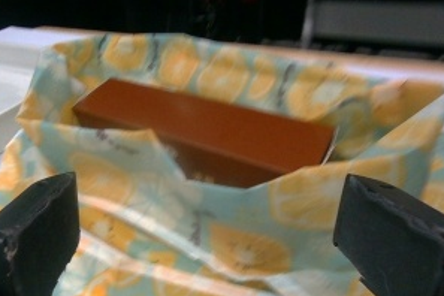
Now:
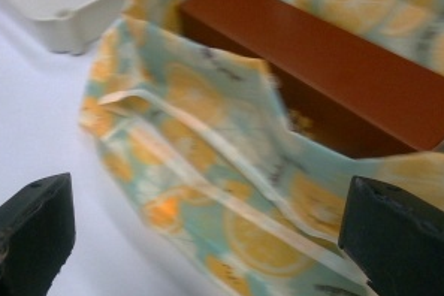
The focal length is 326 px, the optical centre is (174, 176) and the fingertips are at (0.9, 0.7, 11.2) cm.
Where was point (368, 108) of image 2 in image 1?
[253, 153]
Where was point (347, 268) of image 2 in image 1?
out of view
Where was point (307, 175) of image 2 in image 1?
[216, 220]
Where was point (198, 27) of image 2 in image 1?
[94, 122]
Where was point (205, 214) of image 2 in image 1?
[136, 293]
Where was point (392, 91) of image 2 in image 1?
[268, 137]
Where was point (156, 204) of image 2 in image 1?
out of view
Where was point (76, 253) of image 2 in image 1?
out of view
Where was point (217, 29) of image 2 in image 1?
[110, 119]
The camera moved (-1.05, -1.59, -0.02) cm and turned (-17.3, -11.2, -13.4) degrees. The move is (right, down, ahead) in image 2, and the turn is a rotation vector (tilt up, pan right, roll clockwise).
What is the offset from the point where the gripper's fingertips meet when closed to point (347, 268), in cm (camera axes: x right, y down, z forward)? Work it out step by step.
Match in image 1: out of view, so can't triangulate
Depth by eye ≈ 15.3 cm
Right of the camera = (x - centre x) · depth / focal length = (347 - 174) · 15.3 / 326 = 8.1 cm
Down from the camera = (y - centre y) · depth / focal length = (268 - 176) · 15.3 / 326 = 4.3 cm
From the fingertips = (right, down, depth) - fingertips = (8.1, 4.3, 15.3) - (0.9, 0.7, 11.2) = (7.2, 3.6, 4.1) cm
Is that point where the fingertips would close? no
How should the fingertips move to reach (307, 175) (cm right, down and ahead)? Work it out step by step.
Match in image 1: (216, 220)
Lens distortion: small
With the camera's turn undone = (216, 220) rotated by (17.3, 11.2, 13.4) degrees = (283, 138)
Shift in y = 138 - 175 = -37 px
Pixels from centre = 138 - 176 = -38 px
Depth = (focal length · move down - pixels from centre · move ahead) / shift = (326 · (-1.59) - (-38) · (-0.02)) / (-37) = (-518.34 - 0.76) / (-37) = -519.1 / (-37) = 14.0 cm
Right of the camera = (x - centre x) · depth / focal length = (307 - 174) · 14.0 / 326 = 5.7 cm
Down from the camera = (y - centre y) · depth / focal length = (175 - 176) · 14.0 / 326 = 0.0 cm
From the fingertips = (right, down, depth) - fingertips = (5.7, 0.0, 14.0) - (0.9, 0.7, 11.2) = (4.8, -0.7, 2.8) cm
Is that point where the fingertips would close? no
